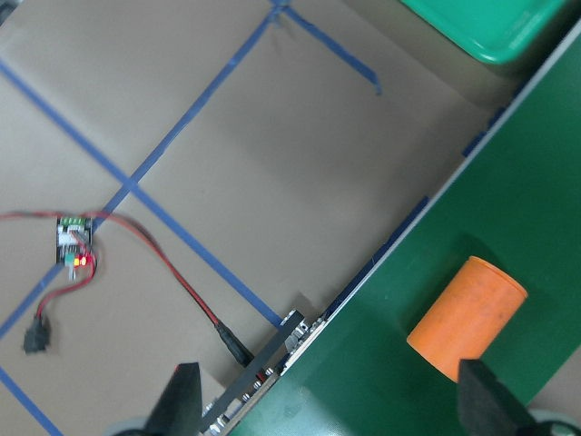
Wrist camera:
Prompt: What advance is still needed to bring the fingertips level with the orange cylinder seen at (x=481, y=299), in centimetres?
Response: 14.0 cm.

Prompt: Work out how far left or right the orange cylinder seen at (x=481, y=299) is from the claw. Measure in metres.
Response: 0.121 m to the right.

